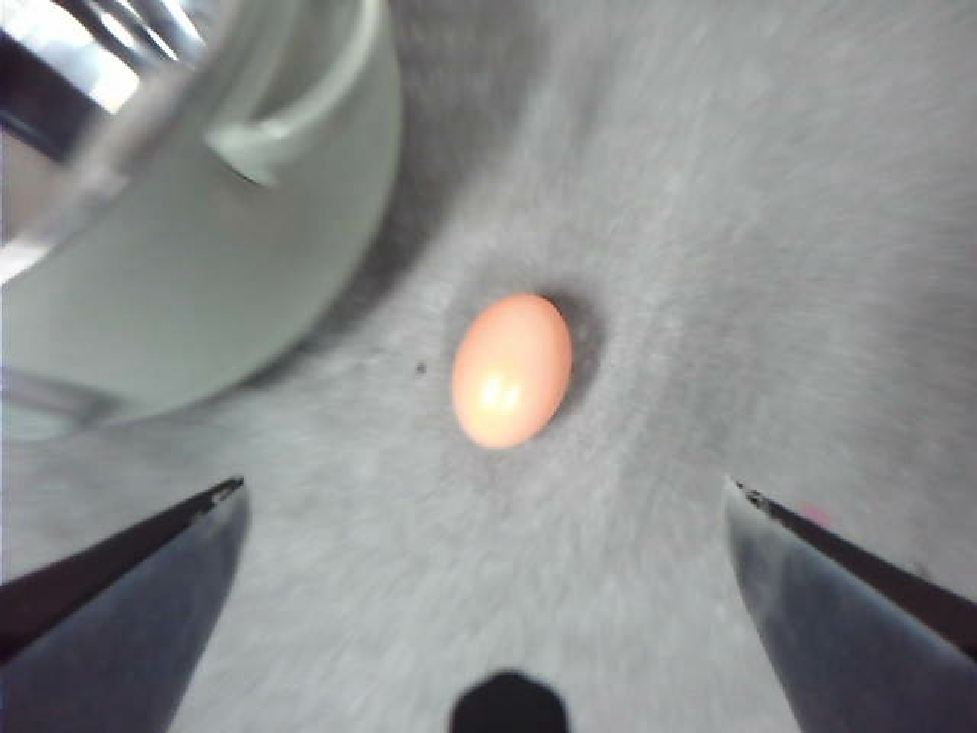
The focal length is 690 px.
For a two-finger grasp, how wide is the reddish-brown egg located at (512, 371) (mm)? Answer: Around 44 mm, I'd say.
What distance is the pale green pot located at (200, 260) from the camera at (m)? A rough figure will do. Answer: About 0.21 m.
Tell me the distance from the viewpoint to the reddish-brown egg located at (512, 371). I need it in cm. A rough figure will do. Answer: Around 24 cm.
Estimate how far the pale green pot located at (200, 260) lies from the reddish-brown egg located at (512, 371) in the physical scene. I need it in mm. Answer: I'd say 106 mm.
